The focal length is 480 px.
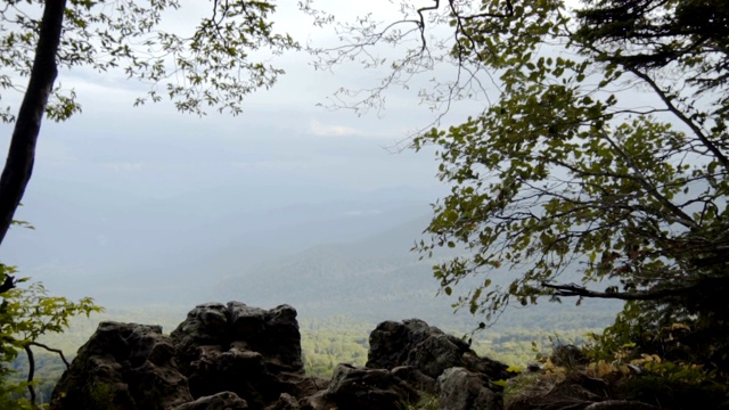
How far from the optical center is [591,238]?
5.84 meters

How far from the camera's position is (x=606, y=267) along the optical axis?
4918 mm

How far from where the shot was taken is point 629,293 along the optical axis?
4.52 metres

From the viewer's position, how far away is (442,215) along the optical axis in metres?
6.14

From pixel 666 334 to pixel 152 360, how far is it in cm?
819

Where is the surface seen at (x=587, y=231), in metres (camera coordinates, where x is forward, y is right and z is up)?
(4.96, 2.28, -0.27)

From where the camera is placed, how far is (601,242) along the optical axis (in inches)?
239

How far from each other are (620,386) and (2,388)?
5.58 metres

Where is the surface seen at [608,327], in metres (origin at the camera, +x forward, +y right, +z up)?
(6.24, 3.15, -1.58)

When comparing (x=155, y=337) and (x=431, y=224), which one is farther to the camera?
(x=155, y=337)

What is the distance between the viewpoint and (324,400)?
742 centimetres

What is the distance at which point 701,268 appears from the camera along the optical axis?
14.7 ft

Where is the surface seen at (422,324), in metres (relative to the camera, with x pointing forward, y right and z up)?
(10.49, 1.25, -2.58)

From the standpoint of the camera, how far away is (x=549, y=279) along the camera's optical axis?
512cm

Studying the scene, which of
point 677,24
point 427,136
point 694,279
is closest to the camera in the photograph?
point 694,279

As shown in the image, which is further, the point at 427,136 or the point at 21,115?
the point at 427,136

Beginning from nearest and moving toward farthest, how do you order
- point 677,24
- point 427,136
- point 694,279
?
point 694,279, point 677,24, point 427,136

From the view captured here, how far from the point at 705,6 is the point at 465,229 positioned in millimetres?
3275

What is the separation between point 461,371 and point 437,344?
3.38 meters

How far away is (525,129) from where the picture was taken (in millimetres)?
5934

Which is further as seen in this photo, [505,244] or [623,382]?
[505,244]

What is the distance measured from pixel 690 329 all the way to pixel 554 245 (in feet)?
6.85

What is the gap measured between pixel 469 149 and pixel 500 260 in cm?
146
